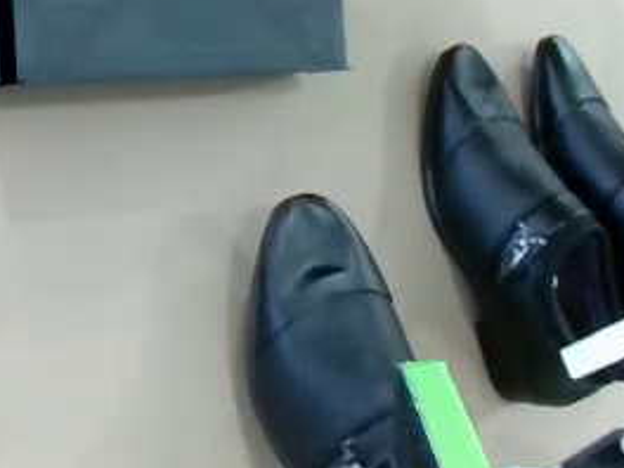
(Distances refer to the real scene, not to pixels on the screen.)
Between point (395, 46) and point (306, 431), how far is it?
~30.8 centimeters
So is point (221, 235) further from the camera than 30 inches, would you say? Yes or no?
no
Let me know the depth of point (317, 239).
~52.5 centimeters
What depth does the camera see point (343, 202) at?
~59.1 centimeters
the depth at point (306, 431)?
~47.6 centimeters
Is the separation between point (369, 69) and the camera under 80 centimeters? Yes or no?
yes
